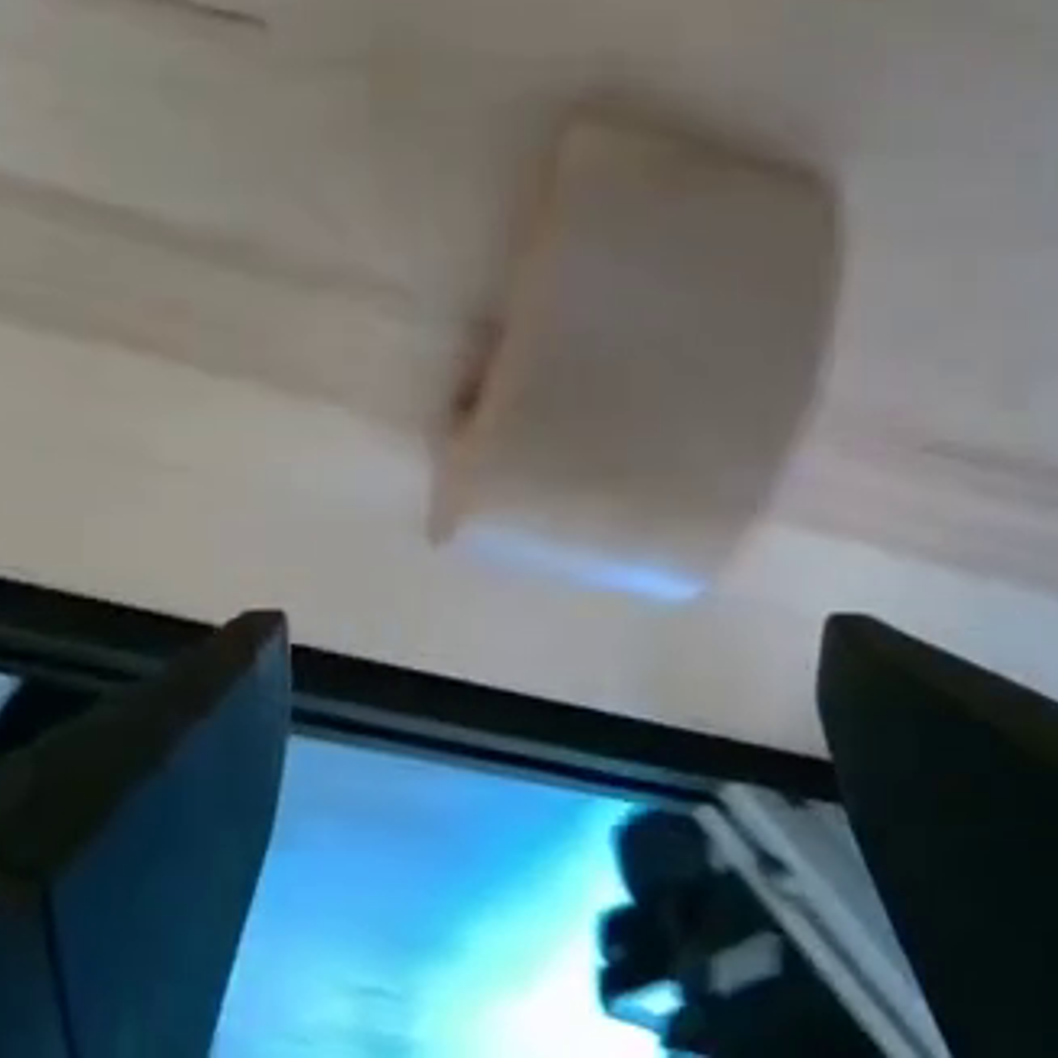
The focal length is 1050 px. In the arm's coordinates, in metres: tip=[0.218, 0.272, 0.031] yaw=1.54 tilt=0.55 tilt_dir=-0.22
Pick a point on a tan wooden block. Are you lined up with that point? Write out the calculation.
Tan wooden block: at (642, 347)
Where the gripper would land: (581, 497)
Gap right in the image: about 0.005 m
Gap up in the image: about 0.014 m
Image right, in the arm's axes = (cos(yaw), sin(yaw)) = (cos(1.54), sin(1.54)) = (0.031, 1.000)
Image up, in the arm's axes = (-sin(yaw), cos(yaw)) = (-1.000, 0.031)
Move = gap right * image right + gap up * image up = 0.005 * (0.031, 1.000) + 0.014 * (-1.000, 0.031) = (-0.014, 0.005) m
New position = tip + move = (0.218, 0.272) + (-0.014, 0.005) = (0.204, 0.277) m
Length of the move = sqrt((-0.014)^2 + 0.005^2) = 0.015 m
Lined up (within 0.02 m)? 0.015 < 0.02, so yes
